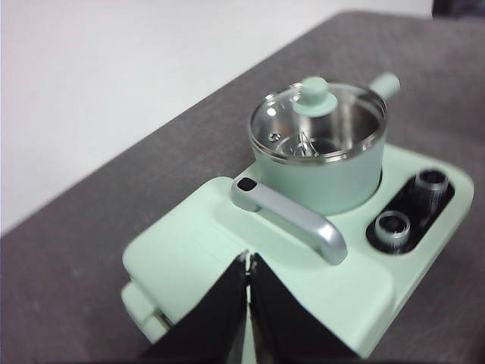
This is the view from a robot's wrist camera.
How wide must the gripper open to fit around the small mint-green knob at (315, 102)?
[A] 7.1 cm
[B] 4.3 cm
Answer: [B]
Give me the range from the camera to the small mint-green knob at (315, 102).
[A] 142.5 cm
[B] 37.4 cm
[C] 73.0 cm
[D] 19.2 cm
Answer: [B]
